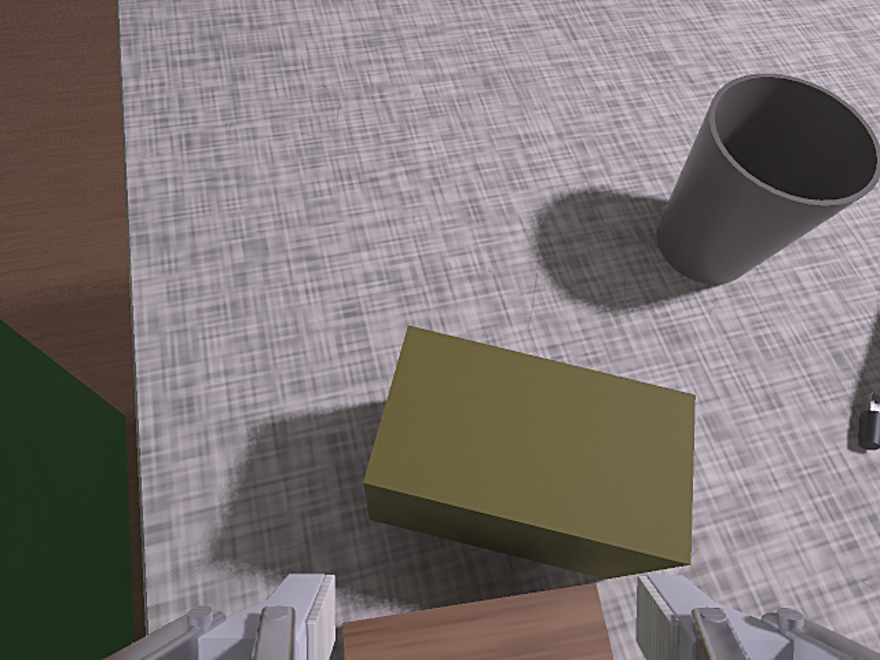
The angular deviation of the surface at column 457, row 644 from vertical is 90 deg.
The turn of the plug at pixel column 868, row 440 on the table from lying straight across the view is 66 deg.
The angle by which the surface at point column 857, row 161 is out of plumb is 8 deg.
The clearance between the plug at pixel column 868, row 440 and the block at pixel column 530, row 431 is 14.0 centimetres.
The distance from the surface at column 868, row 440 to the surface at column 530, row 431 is 22.6 centimetres.
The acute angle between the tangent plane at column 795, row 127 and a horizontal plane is 82 deg.
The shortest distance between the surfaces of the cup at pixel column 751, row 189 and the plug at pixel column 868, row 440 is 9.6 centimetres.
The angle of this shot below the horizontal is 63 deg.
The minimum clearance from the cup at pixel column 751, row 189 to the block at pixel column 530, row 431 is 11.6 centimetres.
